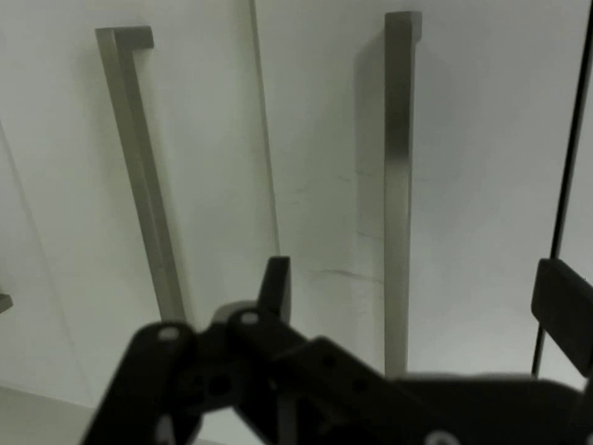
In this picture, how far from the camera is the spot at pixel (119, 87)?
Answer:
Approx. 27.3 cm
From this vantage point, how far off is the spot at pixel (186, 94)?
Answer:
Approx. 28.9 cm
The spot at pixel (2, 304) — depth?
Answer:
Approx. 46.6 cm
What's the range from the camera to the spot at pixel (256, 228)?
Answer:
Approx. 30.8 cm
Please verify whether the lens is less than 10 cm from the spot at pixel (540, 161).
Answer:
No
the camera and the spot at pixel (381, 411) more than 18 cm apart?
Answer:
No
